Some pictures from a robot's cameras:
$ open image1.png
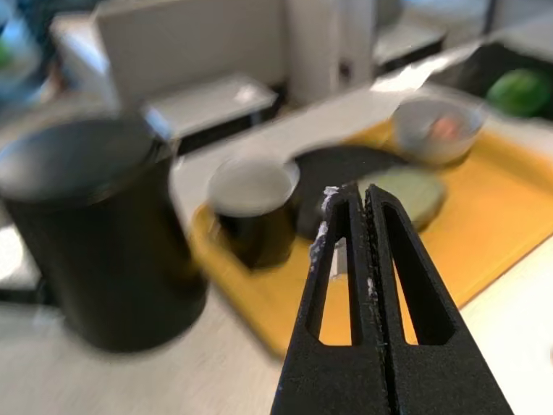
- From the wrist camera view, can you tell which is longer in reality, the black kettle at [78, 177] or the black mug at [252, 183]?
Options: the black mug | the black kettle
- the black kettle
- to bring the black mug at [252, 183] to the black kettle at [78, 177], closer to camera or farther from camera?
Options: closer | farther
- closer
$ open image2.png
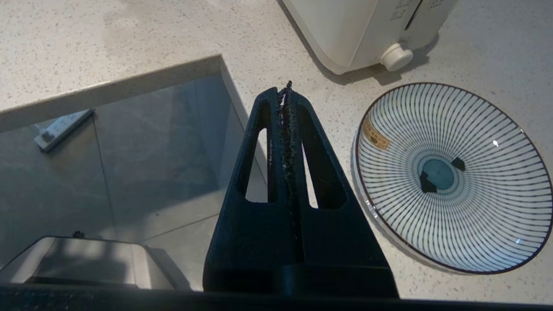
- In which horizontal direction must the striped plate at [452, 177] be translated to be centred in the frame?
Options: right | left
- left
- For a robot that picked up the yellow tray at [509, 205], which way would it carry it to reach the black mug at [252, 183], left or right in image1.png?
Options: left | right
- left
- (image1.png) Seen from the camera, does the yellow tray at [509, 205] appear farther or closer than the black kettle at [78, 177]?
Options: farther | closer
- farther
